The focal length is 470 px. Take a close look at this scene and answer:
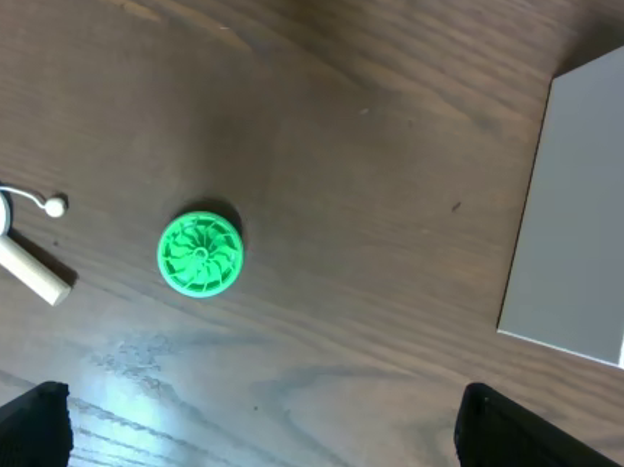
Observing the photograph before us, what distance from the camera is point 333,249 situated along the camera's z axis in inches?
12.68

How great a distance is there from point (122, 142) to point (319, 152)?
0.13m

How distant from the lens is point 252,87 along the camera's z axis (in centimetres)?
31.2

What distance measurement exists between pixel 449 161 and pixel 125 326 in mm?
247

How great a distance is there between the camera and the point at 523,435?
7.5 cm

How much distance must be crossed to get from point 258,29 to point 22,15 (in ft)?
0.50

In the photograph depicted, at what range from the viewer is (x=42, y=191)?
28.0 cm

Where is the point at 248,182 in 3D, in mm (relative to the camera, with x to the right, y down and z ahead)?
(-43, -34, 310)

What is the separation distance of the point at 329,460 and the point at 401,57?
0.28 metres

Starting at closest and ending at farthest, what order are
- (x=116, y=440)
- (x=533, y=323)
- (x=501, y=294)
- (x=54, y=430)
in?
(x=54, y=430) < (x=116, y=440) < (x=533, y=323) < (x=501, y=294)

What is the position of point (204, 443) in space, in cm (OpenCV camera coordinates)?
(-7.1, 13.8, 30.0)

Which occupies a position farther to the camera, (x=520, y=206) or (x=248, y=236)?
(x=520, y=206)

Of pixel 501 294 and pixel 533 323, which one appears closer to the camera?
pixel 533 323

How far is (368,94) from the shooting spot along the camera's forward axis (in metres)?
0.33

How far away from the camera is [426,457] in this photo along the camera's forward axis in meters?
0.33

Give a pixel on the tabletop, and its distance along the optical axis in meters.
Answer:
[340,169], 0.324 meters

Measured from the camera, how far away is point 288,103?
317 mm

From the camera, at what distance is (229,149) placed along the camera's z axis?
30.8cm
